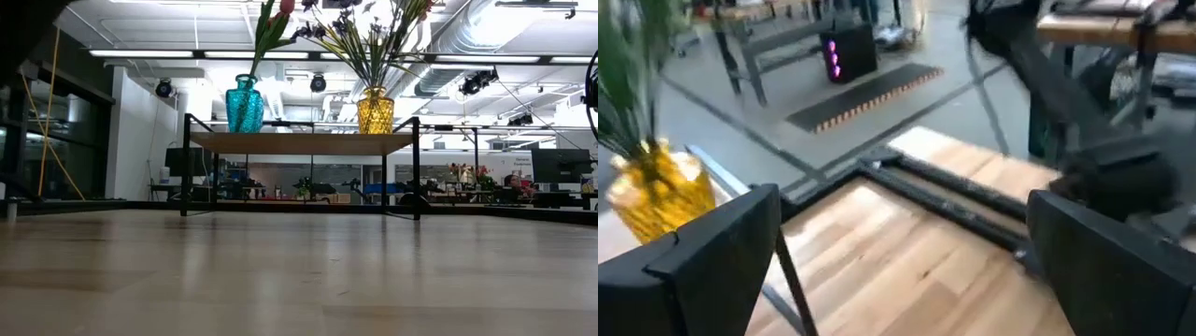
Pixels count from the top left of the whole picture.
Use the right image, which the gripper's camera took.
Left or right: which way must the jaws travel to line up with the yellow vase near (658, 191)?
Left

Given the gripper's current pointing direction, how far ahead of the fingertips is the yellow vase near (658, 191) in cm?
15 centimeters

